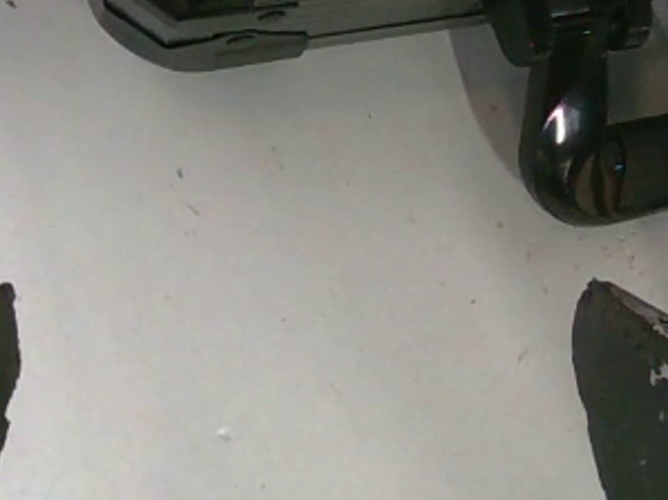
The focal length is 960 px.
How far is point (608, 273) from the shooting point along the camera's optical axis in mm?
270

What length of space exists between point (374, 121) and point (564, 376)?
0.278ft

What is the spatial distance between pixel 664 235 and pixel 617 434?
6.27 inches

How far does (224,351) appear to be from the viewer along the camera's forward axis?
23.3 cm

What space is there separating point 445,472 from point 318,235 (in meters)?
0.068

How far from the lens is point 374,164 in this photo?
251mm

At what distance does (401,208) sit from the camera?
25.2 centimetres

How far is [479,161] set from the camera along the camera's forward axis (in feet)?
0.857

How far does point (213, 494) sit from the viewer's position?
22.8cm

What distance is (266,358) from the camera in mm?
236

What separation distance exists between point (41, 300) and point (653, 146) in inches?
6.21

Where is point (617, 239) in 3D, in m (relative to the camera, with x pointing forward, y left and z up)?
(0.272, -0.079, 0.003)

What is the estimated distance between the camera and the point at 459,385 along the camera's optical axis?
251 millimetres

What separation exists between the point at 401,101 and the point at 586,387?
0.126 metres

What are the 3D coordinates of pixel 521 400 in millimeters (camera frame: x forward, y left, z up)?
(257, -49, -39)

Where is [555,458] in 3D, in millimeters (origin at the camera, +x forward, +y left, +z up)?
(257, -58, -54)

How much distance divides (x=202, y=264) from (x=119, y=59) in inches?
2.14

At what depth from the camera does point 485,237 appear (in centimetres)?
25.9
